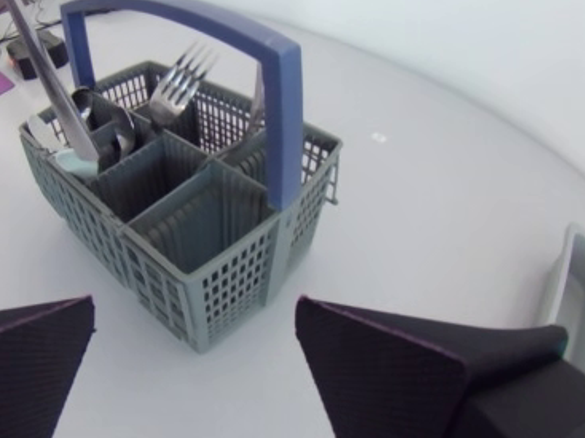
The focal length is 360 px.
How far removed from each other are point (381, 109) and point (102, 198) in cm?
42.6

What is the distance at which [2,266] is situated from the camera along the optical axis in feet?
0.876

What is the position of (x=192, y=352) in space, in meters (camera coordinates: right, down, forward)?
(-0.072, 0.102, 0.253)

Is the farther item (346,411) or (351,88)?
(351,88)

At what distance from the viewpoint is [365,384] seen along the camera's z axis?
0.235 ft

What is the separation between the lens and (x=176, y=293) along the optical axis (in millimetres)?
180

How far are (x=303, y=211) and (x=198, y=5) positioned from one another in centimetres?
13.9

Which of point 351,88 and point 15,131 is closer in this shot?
point 15,131

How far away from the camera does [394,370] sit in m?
0.063

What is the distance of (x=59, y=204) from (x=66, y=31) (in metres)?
0.145

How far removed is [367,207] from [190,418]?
0.858ft

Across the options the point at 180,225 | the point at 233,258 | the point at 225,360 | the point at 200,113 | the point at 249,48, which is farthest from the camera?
the point at 200,113

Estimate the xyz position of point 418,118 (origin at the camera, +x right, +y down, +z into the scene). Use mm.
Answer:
(198, -147, 516)

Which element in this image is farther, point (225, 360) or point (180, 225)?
point (225, 360)

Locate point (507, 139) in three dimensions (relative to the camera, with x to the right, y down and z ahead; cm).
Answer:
(37.1, -12.5, 52.2)

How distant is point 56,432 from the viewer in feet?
0.615

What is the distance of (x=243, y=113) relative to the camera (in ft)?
0.937

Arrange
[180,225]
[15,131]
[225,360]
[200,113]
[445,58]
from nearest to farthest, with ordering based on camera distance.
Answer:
[180,225] < [225,360] < [200,113] < [15,131] < [445,58]

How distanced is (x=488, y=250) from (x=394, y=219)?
118 mm

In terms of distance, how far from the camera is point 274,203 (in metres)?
0.195

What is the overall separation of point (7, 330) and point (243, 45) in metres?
0.140

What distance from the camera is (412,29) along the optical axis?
0.595m

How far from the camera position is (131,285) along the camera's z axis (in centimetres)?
22.9
